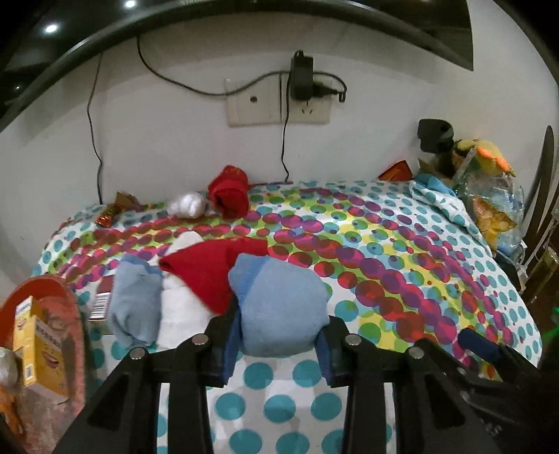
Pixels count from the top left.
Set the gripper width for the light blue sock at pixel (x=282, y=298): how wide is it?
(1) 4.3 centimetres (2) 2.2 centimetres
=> 1
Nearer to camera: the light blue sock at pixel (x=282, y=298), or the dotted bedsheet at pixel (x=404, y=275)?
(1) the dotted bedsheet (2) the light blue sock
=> 2
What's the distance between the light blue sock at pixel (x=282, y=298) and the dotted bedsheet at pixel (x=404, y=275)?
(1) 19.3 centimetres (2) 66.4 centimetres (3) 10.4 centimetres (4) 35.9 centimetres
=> 1
